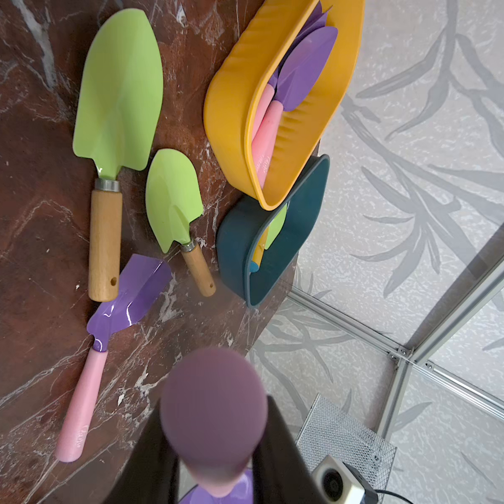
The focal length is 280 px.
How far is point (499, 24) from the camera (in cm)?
38.0
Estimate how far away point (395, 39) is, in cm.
45.1
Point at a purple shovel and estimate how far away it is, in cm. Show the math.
Pixel: (146, 275)
Endpoints: (58, 439), (151, 257)
Size in pixels = √((151 - 58)² + (439 - 257)²) = 204 px
Physical size ≈ 18.6 cm
Distance = focal length · physical size / size in pixels = 280 · 18.6 / 204 = 25.5 cm
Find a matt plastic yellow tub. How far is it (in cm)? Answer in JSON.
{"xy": [244, 74], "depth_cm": 24.0}
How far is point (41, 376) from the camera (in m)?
0.247
